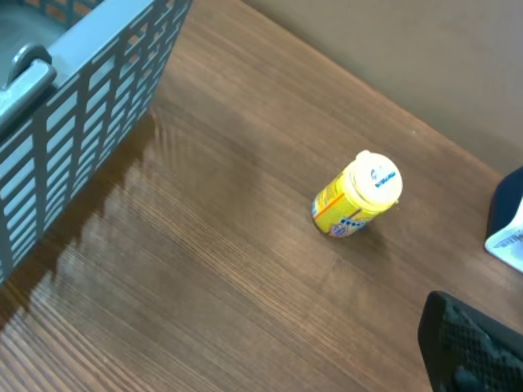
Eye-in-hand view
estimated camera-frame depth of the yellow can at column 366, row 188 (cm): 40.7
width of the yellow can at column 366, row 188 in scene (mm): 51
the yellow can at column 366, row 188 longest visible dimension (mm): 104
